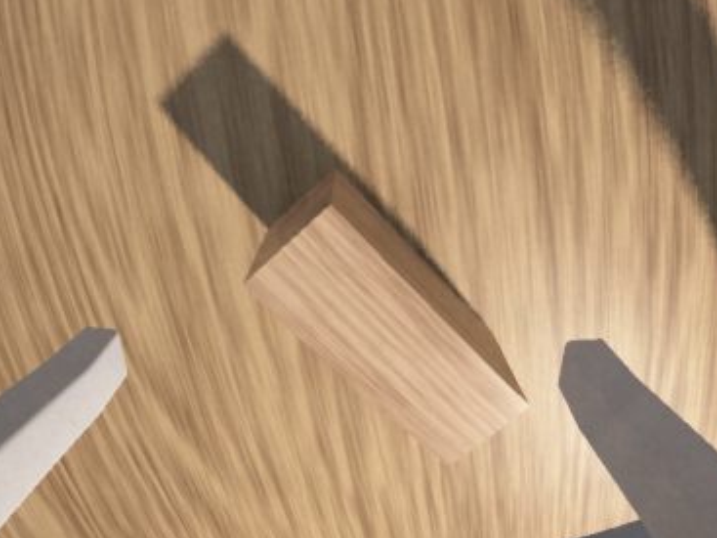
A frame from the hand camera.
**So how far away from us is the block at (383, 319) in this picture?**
Maybe 246 millimetres.

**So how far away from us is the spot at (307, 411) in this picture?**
Maybe 358 millimetres.

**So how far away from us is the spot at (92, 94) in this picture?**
Maybe 284 millimetres.

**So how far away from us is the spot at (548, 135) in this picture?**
Maybe 297 millimetres.

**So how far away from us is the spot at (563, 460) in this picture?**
Maybe 381 millimetres.

